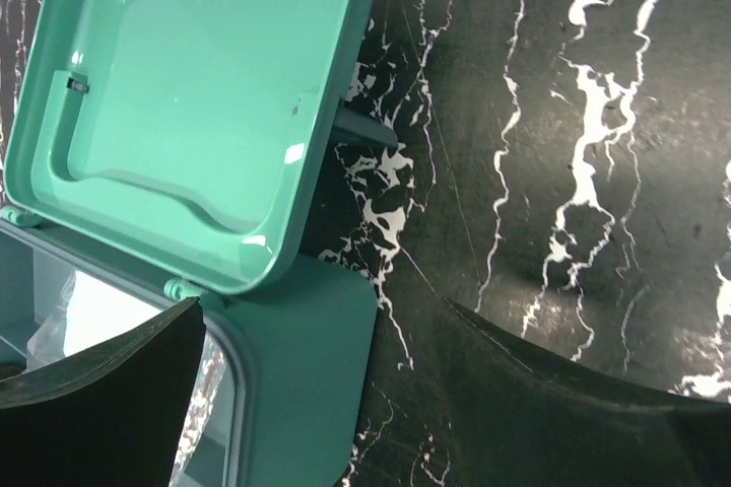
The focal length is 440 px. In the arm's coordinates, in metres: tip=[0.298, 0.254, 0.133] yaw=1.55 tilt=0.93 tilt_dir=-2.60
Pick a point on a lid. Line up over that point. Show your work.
Lid: pixel (180, 98)
Going straight down, the gripper lands at: (438, 259)
Error right in the picture ≈ -0.104 m
Error up in the picture ≈ 0.085 m
Picture right, in the arm's axes = (cos(yaw), sin(yaw)) = (cos(1.55), sin(1.55)) = (0.021, 1.000)
Picture up, in the arm's axes = (-sin(yaw), cos(yaw)) = (-1.000, 0.021)
Move = error right × picture right + error up × picture up = -0.104 × (0.021, 1.000) + 0.085 × (-1.000, 0.021) = (-0.087, -0.102) m
Target = tip + move = (0.298, 0.254) + (-0.087, -0.102) = (0.211, 0.152) m
Length of the move = √((-0.087)² + (-0.102)²) = 0.134 m
Already lined up (within 0.02 m)? 0.134 ≥ 0.02, so no
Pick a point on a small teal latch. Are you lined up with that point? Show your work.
Small teal latch: pixel (15, 215)
Going straight down, the gripper lands at: (438, 259)
Error right in the picture ≈ -0.180 m
Error up in the picture ≈ 0.026 m
Picture right, in the arm's axes = (cos(yaw), sin(yaw)) = (cos(1.55), sin(1.55)) = (0.021, 1.000)
Picture up, in the arm's axes = (-sin(yaw), cos(yaw)) = (-1.000, 0.021)
Move = error right × picture right + error up × picture up = -0.180 × (0.021, 1.000) + 0.026 × (-1.000, 0.021) = (-0.030, -0.179) m
Target = tip + move = (0.298, 0.254) + (-0.030, -0.179) = (0.268, 0.075) m
Length of the move = √((-0.030)² + (-0.179)²) = 0.181 m
Lined up (within 0.02 m)? 0.181 ≥ 0.02, so no
